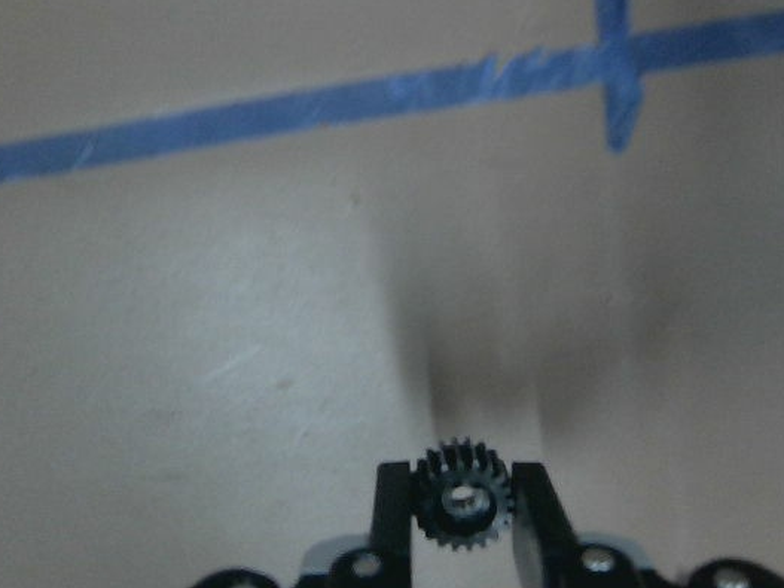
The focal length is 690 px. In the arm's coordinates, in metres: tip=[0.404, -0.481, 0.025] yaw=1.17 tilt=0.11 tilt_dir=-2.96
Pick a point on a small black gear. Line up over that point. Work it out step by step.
Small black gear: at (461, 480)
Where the gripper would land: (461, 505)
Offset right in the picture ~ 0.000 m
Offset up in the picture ~ 0.010 m
Picture right, in the arm's axes = (cos(yaw), sin(yaw)) = (cos(1.17), sin(1.17)) = (0.390, 0.921)
Picture up, in the arm's axes = (-sin(yaw), cos(yaw)) = (-0.921, 0.390)
Move = offset right * picture right + offset up * picture up = 0.000 * (0.390, 0.921) + 0.010 * (-0.921, 0.390) = (-0.009, 0.004) m
New position = tip + move = (0.404, -0.481) + (-0.009, 0.004) = (0.395, -0.477) m
Length of the move = sqrt((-0.009)**2 + 0.004**2) = 0.010 m
Already lined up (within 0.02 m)? 0.010 < 0.02, so yes
